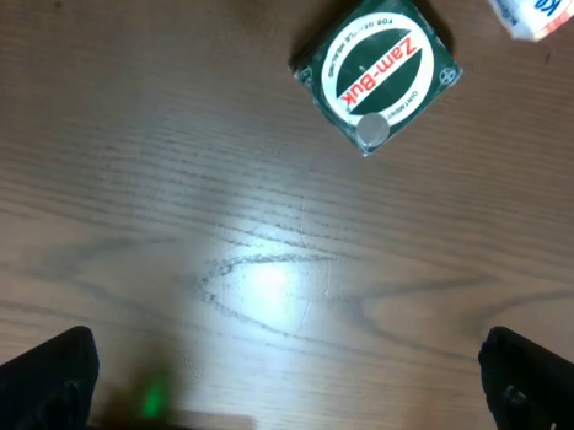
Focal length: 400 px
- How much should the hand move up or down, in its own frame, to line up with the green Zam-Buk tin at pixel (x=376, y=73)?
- The TCP, moving up or down in the gripper's own frame to center on the green Zam-Buk tin at pixel (x=376, y=73), needs to go 46mm up.
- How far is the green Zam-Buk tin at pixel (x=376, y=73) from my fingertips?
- The fingertips are 151mm from the green Zam-Buk tin at pixel (x=376, y=73).
